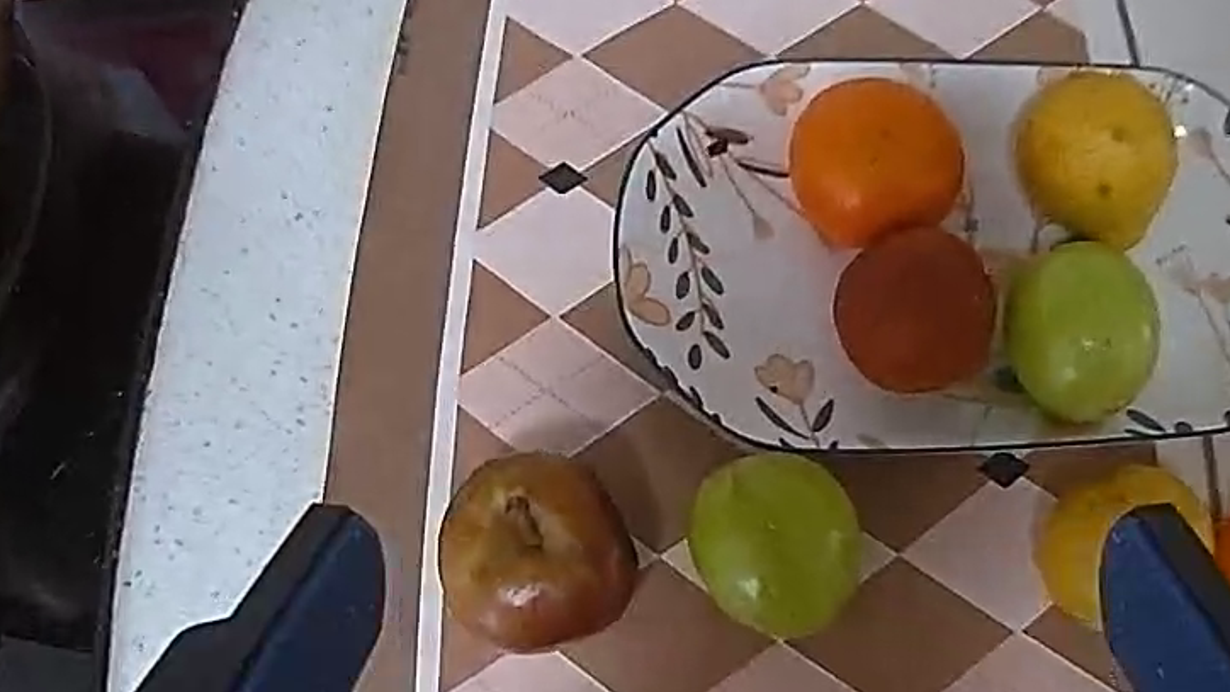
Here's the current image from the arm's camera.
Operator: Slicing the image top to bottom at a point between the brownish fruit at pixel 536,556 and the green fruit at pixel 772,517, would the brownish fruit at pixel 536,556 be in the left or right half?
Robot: left
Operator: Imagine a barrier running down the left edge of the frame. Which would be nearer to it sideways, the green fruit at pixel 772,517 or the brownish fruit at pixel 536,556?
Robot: the brownish fruit
